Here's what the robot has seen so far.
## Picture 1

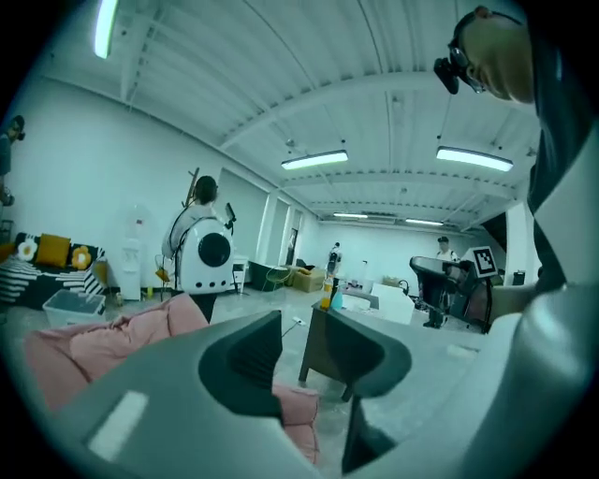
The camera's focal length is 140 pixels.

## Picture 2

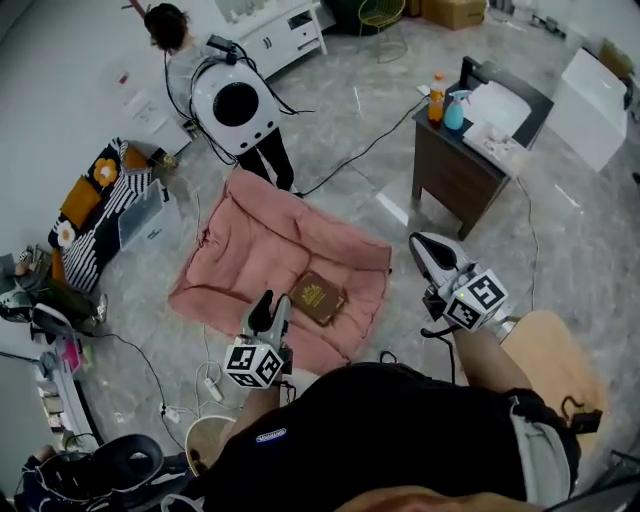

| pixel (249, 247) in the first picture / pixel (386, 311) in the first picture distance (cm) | 325 |
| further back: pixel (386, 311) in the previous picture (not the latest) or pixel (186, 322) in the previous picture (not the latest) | pixel (386, 311) in the previous picture (not the latest) |
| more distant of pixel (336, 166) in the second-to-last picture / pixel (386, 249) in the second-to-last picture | pixel (386, 249) in the second-to-last picture |
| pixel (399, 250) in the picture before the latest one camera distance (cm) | 454 |
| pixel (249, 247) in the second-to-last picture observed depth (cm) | 346 |
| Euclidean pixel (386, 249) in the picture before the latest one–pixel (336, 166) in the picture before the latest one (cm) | 373 |
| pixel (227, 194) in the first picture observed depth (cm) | 276 |
